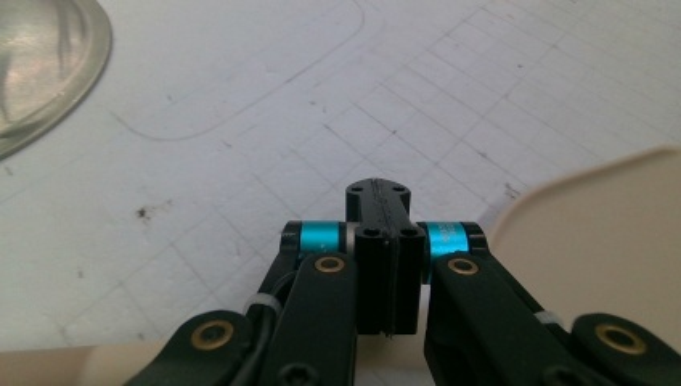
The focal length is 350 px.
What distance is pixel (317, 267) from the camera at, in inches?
2.6 inches.
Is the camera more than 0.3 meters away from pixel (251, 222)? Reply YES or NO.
NO.
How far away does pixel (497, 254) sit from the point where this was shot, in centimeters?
13.2 centimeters.
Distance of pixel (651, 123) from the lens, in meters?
0.172 meters.
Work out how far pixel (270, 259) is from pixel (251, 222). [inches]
0.7 inches.
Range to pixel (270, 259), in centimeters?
12.5 centimeters.
